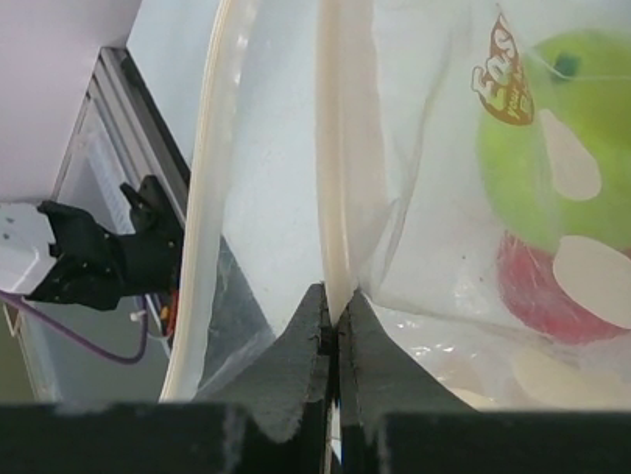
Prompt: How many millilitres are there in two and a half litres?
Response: There are 2500 millilitres in two and a half litres.

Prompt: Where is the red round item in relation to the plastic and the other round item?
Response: Under the clear plastic, next to the green one

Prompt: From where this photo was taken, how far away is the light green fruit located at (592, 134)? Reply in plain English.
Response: 29.6 centimetres or so.

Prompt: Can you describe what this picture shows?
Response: Your dark gripper jaws are at the edge of a clear plastic bag with green and red round items visible through it, and a black-and-white device with a purple cable is off to the left.

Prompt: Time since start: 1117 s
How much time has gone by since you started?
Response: 1117 seconds

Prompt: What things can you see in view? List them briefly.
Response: Clear plastic bag, green and red round items, gripper, black-and-white device, purple cable

